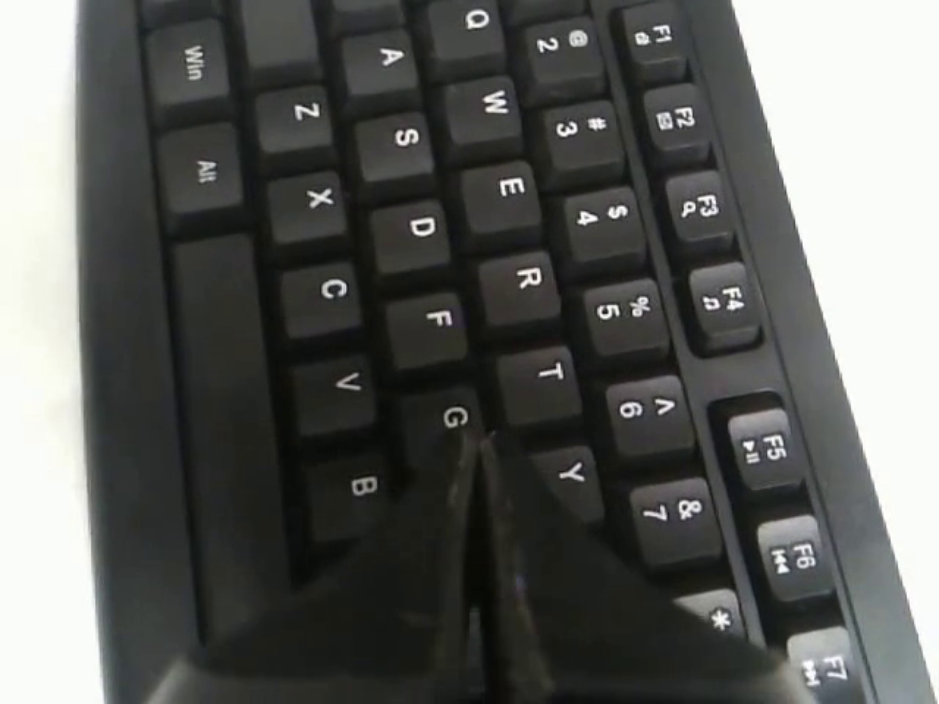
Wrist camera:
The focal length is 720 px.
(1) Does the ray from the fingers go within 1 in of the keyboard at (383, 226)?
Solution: no
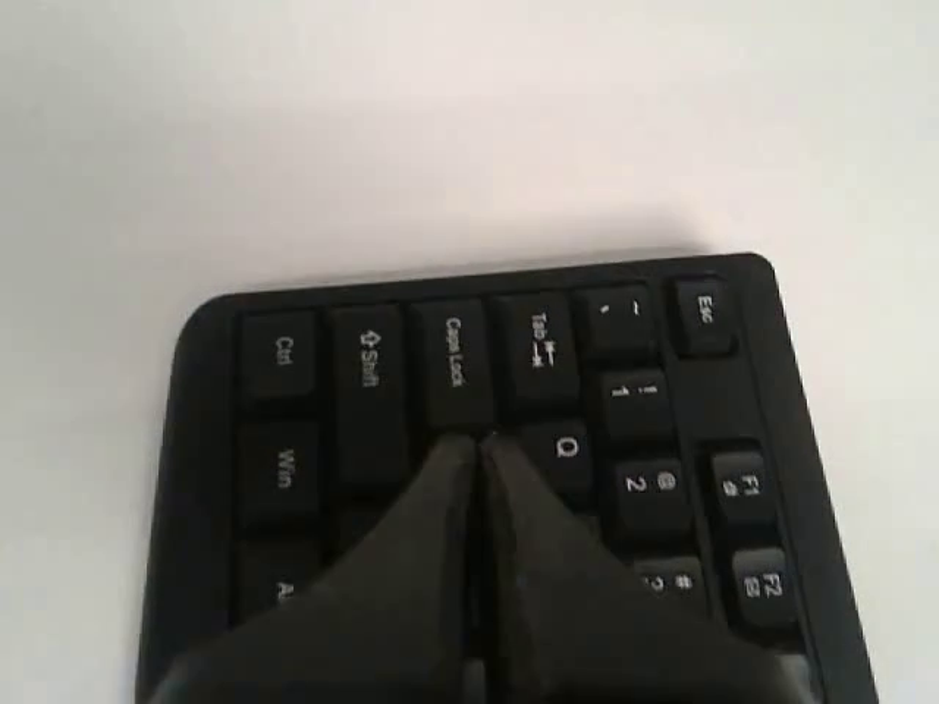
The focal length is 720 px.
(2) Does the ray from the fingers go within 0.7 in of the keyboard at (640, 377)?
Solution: no
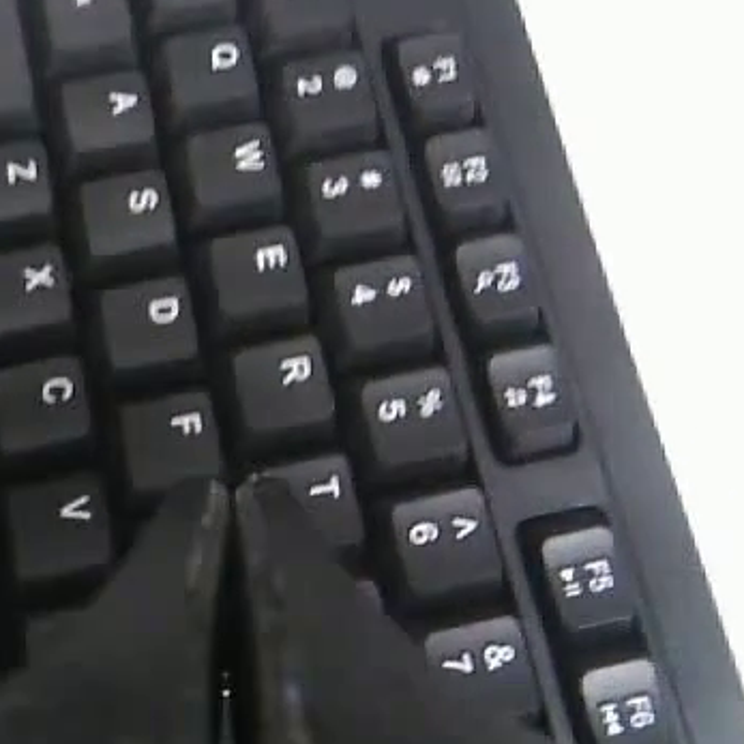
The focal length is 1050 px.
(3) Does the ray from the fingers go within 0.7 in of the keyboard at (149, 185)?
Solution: no
